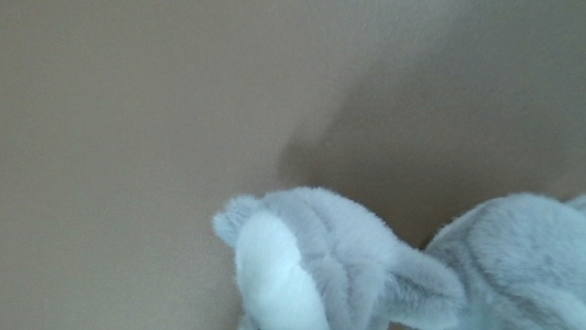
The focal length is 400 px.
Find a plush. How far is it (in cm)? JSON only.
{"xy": [326, 274], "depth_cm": 13.4}
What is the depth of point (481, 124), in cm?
19.6
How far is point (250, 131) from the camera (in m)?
0.212
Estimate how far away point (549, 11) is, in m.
0.183
